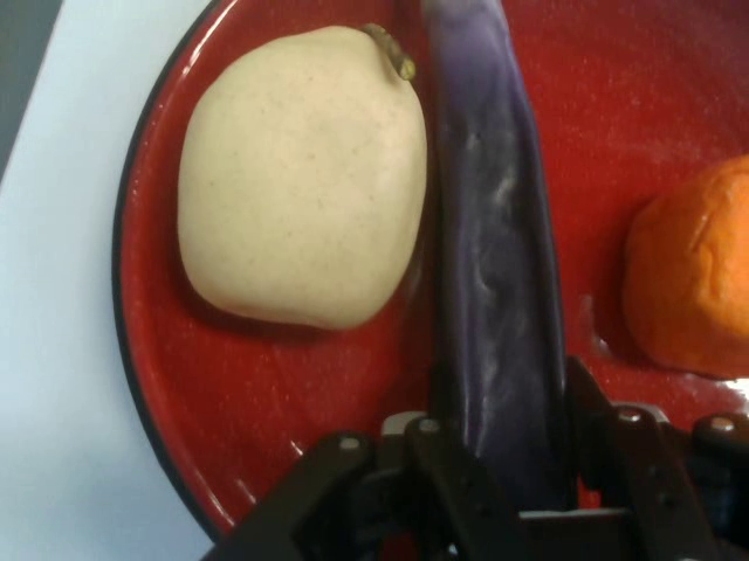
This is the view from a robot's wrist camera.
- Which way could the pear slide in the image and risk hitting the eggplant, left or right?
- right
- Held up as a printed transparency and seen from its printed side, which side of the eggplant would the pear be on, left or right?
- left
